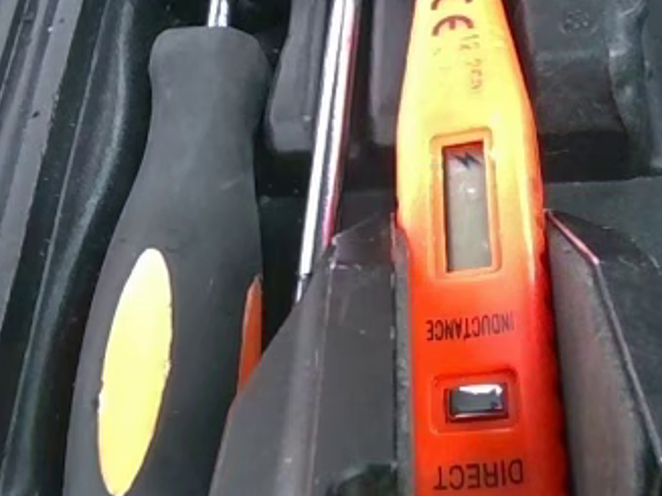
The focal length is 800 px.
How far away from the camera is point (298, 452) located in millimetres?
62

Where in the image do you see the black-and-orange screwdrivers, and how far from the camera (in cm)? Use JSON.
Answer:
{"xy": [177, 359], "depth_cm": 10.5}

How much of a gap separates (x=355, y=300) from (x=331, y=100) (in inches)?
1.88

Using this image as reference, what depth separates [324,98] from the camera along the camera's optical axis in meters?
0.12

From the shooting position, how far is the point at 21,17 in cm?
12.9

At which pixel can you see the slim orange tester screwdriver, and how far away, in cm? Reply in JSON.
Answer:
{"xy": [472, 276], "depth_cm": 8.8}

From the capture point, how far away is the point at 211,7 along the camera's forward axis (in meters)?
0.13

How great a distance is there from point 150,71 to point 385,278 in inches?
2.47

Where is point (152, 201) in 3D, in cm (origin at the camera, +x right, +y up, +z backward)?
(-2.5, 0.7, -11.5)

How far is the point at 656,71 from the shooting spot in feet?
0.40

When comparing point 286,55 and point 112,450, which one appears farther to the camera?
point 286,55

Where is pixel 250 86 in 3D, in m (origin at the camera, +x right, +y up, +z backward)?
(-0.012, 0.024, -0.121)

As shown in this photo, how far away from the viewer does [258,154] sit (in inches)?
4.69

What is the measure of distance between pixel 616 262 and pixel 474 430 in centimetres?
2.2

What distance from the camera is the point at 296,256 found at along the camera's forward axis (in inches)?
4.62

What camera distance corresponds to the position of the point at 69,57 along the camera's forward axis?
123 millimetres

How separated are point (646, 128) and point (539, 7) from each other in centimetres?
2.3

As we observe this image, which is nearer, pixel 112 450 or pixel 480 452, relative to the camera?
pixel 480 452

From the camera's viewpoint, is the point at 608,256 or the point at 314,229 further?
the point at 314,229
